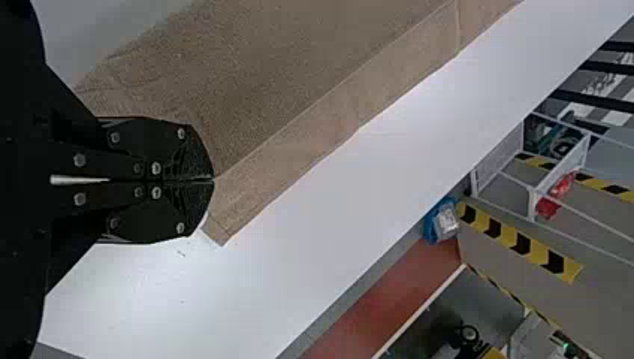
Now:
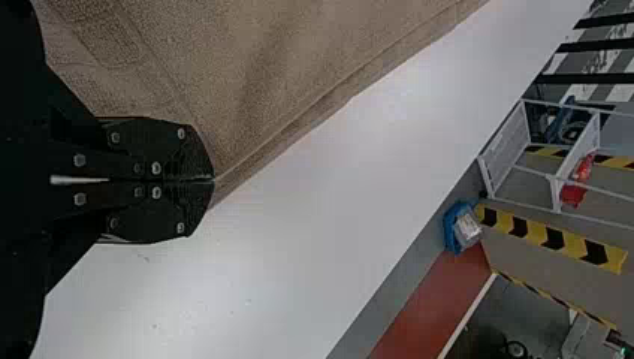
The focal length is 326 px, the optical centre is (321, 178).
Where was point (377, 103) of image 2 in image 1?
[377, 144]
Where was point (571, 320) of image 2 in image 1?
[525, 314]
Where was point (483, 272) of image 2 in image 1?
[454, 262]
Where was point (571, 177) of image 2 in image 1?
[550, 191]
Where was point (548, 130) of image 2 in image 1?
[541, 141]
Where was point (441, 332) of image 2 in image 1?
[405, 310]
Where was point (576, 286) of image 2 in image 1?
[532, 288]
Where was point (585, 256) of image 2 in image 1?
[545, 264]
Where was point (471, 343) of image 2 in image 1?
[430, 322]
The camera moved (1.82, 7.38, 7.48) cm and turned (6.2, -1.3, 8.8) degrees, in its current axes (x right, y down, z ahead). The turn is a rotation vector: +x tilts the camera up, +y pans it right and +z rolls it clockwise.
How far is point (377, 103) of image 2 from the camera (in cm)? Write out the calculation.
Match in image 1: (377, 144)
Lens distortion: small
With the camera's turn undone = (377, 144) rotated by (-6.2, 1.3, -8.8) degrees = (381, 171)
Shift in y = 171 - 103 = 68 px
Pixels from centre = 171 - 178 = -7 px
Depth = (focal length · move down - pixels from centre · move ahead) / shift = (326 · 7.38 - (-7) · 7.48) / 68 = (2405.88 - (-52.36)) / 68 = 2458.24 / 68 = 36.2 cm
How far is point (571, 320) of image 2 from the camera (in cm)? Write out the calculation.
Match in image 1: (525, 314)
Lens distortion: small
With the camera's turn undone = (525, 314) rotated by (-6.2, 1.3, -8.8) degrees = (568, 324)
Shift in y = 324 - 320 = 4 px, too small to triangulate
Estimated depth ≈ 485.5 cm
